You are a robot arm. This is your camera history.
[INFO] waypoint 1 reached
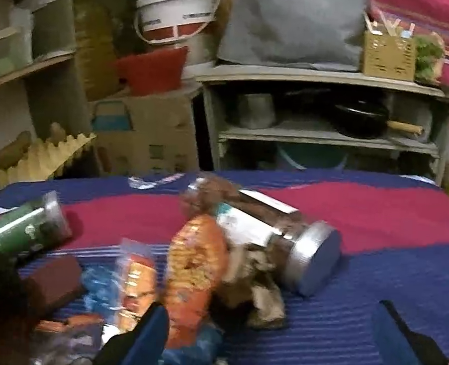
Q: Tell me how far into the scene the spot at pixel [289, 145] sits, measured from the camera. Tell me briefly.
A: 40.7 inches or so.
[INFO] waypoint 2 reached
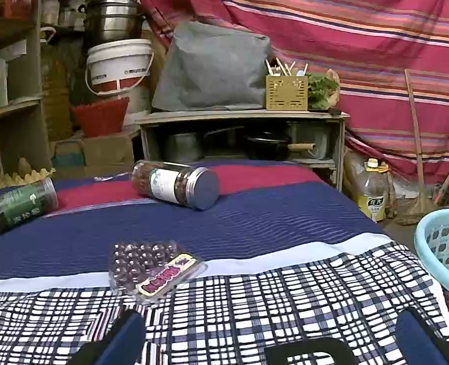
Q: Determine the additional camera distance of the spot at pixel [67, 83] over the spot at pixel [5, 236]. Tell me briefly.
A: 30.5 inches farther.
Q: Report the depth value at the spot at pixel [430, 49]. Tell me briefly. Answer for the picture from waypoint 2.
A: Looks like 51.3 inches.
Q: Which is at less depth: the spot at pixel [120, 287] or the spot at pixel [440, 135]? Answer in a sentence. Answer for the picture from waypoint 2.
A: Pretty sure it's the spot at pixel [120, 287].
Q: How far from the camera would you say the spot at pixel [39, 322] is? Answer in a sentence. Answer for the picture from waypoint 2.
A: It's about 9.2 inches away.
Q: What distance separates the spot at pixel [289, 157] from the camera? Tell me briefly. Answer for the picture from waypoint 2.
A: 47.1 inches.
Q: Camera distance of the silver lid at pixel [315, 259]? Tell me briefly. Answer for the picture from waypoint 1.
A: Around 8.1 inches.
